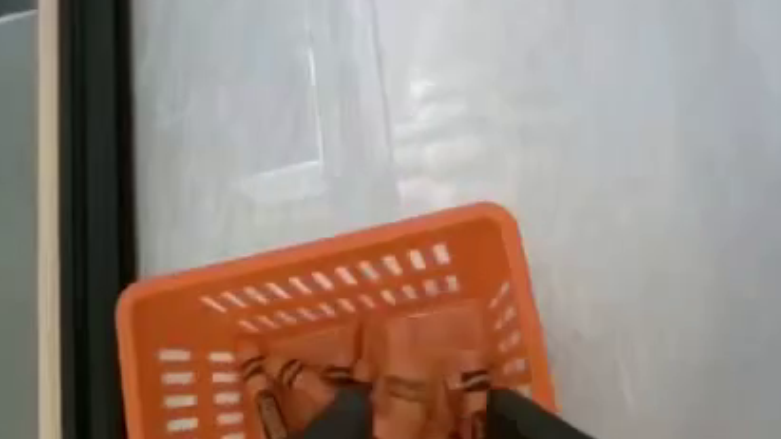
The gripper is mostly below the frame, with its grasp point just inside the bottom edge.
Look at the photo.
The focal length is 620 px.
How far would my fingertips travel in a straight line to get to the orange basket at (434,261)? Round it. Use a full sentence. The gap between the jaw tips and the orange basket at (434,261) is about 8 centimeters.
